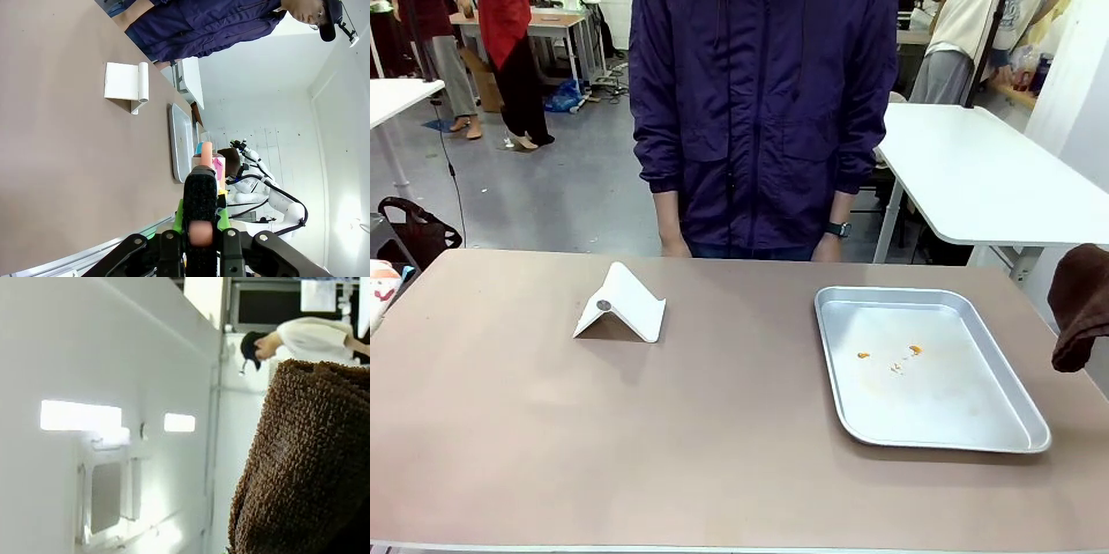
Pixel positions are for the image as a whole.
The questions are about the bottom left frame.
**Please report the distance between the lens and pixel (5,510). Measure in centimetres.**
~220.4 cm

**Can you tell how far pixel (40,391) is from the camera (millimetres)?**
~2518 mm

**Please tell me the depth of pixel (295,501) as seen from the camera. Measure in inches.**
~4.5 in

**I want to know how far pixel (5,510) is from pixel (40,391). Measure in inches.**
~28.0 in

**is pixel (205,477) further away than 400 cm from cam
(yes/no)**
yes

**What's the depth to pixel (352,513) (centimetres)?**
~11.0 cm

